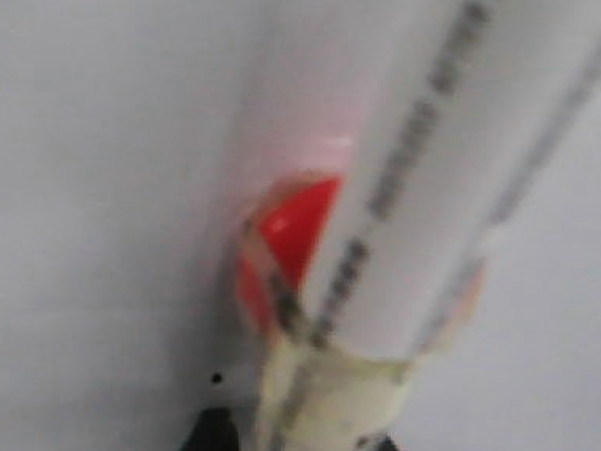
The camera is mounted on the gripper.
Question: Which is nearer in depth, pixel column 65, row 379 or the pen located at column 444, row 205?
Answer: The pen located at column 444, row 205.

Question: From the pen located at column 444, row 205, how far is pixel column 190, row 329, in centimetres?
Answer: 6.0 centimeters.

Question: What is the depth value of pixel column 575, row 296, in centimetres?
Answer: 11.4 centimeters.

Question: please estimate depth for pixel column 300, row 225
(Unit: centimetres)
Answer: 8.5 centimeters.

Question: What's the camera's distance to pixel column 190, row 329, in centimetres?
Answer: 11.0 centimeters.

